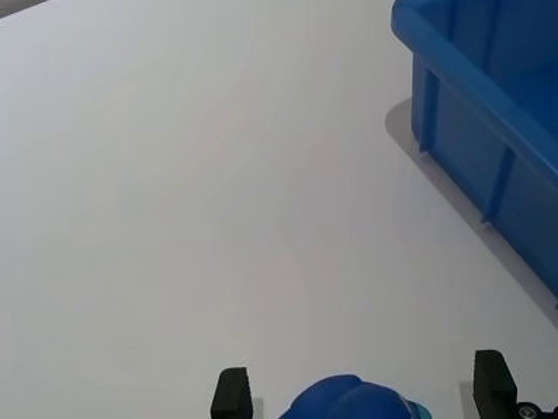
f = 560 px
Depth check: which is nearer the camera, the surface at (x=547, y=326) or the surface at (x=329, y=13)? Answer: the surface at (x=547, y=326)
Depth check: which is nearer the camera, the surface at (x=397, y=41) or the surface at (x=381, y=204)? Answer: the surface at (x=381, y=204)
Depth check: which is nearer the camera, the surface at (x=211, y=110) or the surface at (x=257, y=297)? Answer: the surface at (x=257, y=297)
